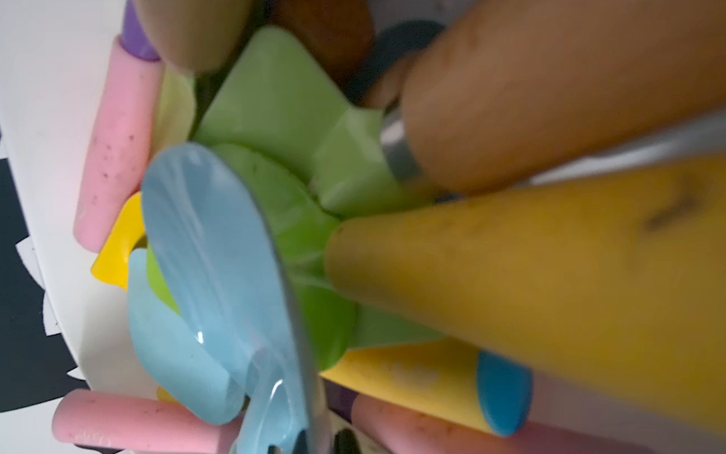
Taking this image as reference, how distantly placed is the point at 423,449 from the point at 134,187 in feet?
0.464

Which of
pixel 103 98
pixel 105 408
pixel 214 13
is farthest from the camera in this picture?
pixel 105 408

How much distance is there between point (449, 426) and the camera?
0.360ft

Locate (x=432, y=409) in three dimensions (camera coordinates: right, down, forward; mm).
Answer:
(18, 45, 101)

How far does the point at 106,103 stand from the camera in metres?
0.125

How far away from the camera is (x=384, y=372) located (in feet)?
0.360

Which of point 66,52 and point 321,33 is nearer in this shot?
point 321,33

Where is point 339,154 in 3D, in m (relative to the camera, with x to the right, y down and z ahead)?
(-0.005, -0.014, 0.078)

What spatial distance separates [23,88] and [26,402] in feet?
1.111

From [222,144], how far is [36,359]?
357 mm

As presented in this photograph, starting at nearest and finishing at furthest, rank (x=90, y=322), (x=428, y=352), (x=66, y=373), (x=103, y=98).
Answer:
(x=428, y=352) < (x=103, y=98) < (x=90, y=322) < (x=66, y=373)

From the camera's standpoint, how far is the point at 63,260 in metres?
0.183

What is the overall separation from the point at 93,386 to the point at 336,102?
0.219m

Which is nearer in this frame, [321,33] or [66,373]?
[321,33]

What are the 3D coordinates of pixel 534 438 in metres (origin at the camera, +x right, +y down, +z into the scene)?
(0.041, 0.047, 0.094)

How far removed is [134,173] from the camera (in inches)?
5.63

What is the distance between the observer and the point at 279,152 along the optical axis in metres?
0.087

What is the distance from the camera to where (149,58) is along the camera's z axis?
0.118m

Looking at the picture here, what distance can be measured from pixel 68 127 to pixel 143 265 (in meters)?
0.061

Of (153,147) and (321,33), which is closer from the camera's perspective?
(321,33)

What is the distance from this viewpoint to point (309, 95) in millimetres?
76

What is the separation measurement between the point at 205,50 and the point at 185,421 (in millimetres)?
177

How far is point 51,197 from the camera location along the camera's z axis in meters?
0.160
